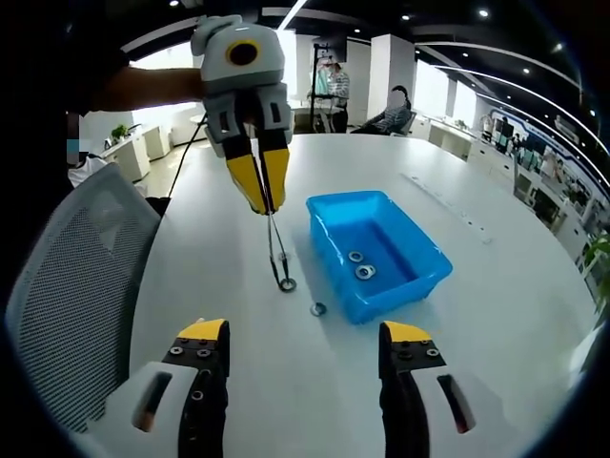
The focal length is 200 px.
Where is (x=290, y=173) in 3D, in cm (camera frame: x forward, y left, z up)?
(45.6, 3.9, 13.9)

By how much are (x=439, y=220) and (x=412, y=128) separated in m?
3.226

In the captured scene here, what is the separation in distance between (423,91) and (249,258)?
5.218m

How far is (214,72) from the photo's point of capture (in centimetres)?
11.9

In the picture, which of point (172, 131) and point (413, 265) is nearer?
point (413, 265)

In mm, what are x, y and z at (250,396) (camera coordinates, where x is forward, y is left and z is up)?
(125, 48, -139)

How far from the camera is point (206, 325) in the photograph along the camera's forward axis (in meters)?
0.127

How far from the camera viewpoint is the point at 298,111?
197.5 centimetres

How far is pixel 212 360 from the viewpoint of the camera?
0.090 metres

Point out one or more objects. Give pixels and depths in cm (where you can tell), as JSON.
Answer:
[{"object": "mesh chair", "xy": [68, 277]}, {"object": "tweezers", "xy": [275, 248], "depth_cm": 26.7}, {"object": "blue container", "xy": [387, 294], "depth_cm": 15.3}, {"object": "washer", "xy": [287, 284], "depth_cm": 22.1}]

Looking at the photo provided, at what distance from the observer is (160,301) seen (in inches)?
7.40

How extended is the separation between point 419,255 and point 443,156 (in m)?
0.791

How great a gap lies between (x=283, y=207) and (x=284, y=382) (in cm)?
26.8

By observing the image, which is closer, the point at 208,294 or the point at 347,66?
the point at 208,294

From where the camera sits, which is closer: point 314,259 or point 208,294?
point 208,294

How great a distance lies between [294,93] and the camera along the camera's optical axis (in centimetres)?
319.1

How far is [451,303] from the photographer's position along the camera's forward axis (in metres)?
0.193

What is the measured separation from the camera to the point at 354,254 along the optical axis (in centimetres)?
25.5
